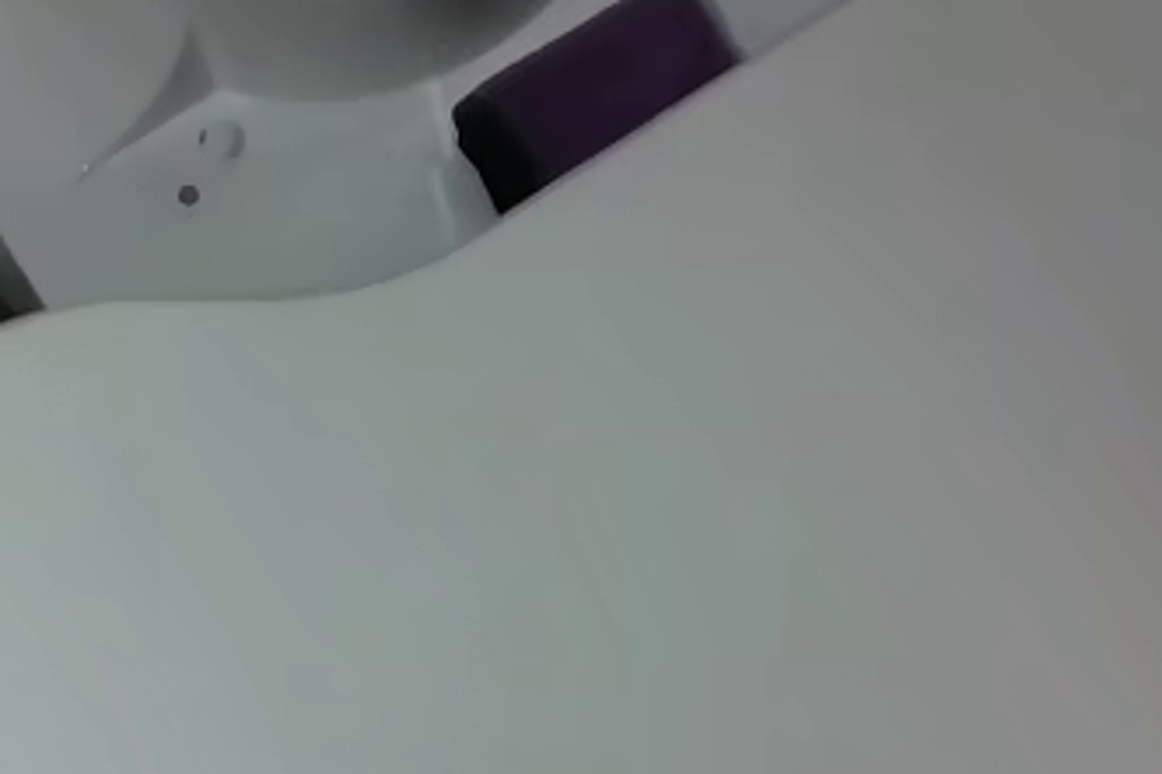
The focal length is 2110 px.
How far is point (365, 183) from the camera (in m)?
0.797
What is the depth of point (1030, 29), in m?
0.268
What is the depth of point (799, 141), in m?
0.269
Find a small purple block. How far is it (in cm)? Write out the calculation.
Position in the image: (600, 71)
Endpoints: (472, 160), (713, 12)
Size in pixels = sqrt((713 - 472)**2 + (160 - 12)**2) = 283 px
Physical size ~ 10.1 cm
Distance = focal length * physical size / size in pixels = 2110 * 10.1 / 283 = 75.3 cm
